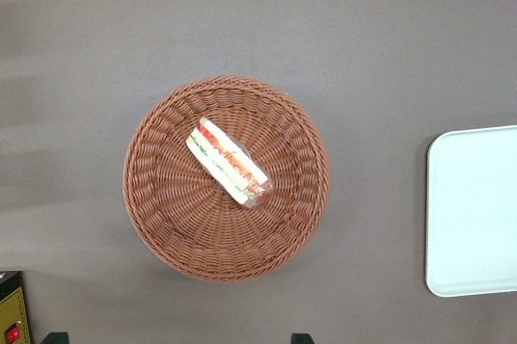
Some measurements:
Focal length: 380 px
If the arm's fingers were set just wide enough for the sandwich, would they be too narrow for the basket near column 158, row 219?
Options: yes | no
yes
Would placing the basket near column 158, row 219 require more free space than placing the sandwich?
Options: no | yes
yes
